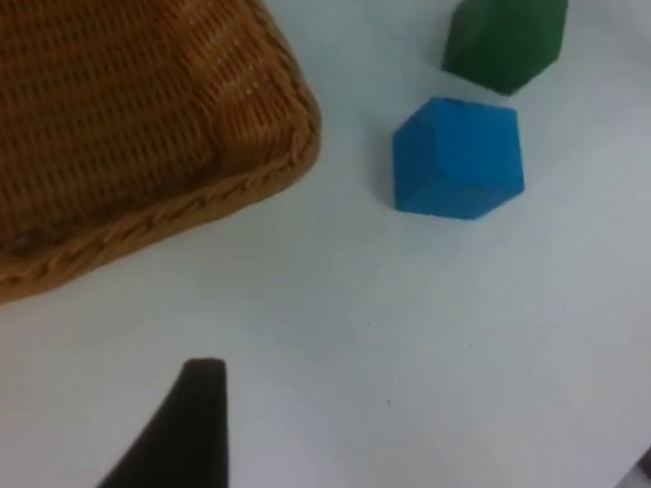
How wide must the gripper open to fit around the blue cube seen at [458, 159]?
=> It's about 69 millimeters across.
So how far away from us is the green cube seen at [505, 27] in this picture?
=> Somewhere near 443 millimeters.
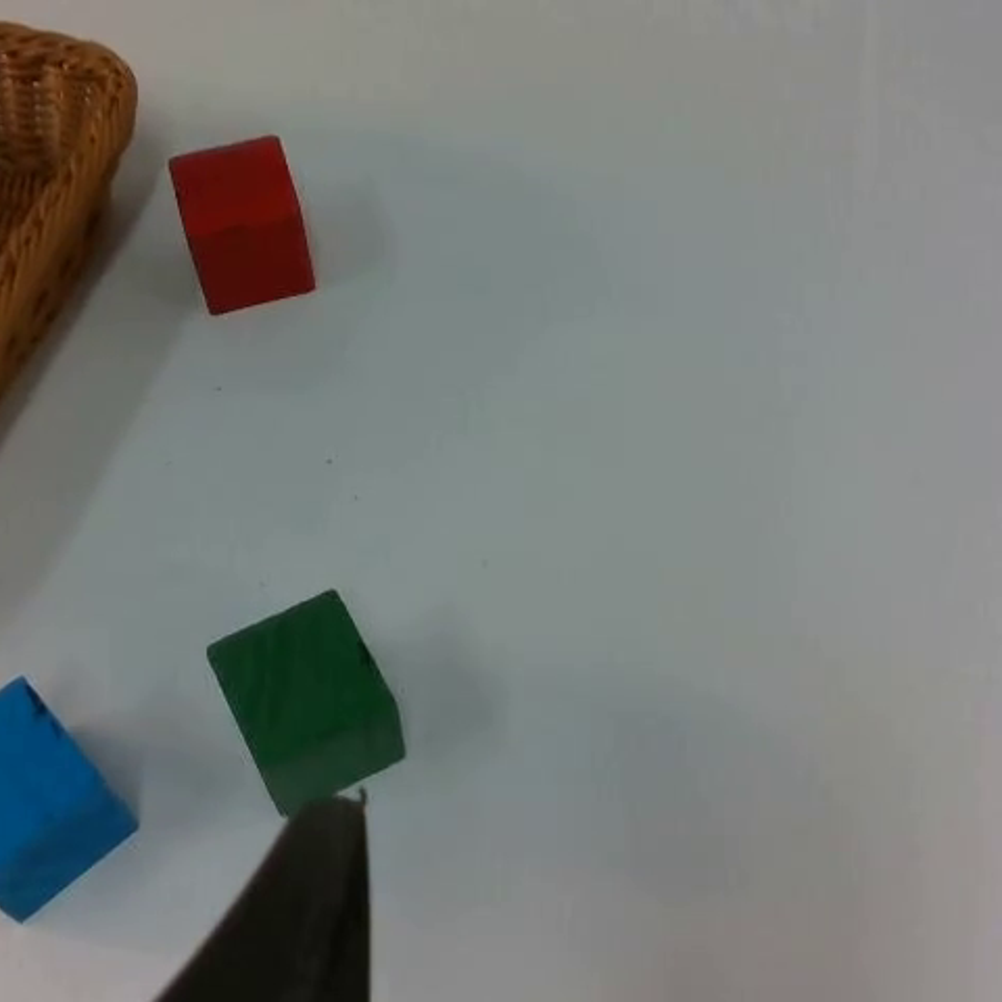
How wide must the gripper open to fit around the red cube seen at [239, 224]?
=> It's about 48 millimeters across.
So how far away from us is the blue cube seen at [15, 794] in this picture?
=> Somewhere near 402 millimeters.
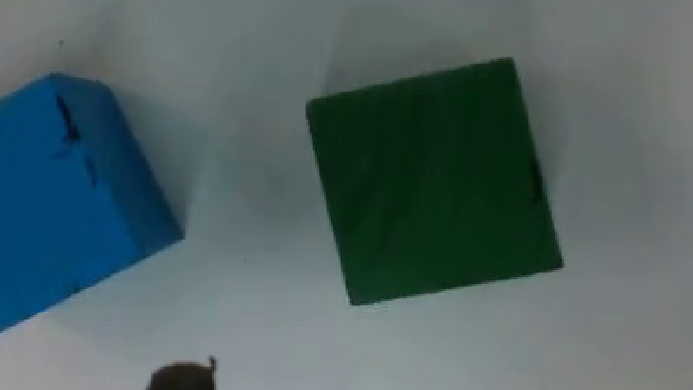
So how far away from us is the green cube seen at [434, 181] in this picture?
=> Somewhere near 239 millimeters.
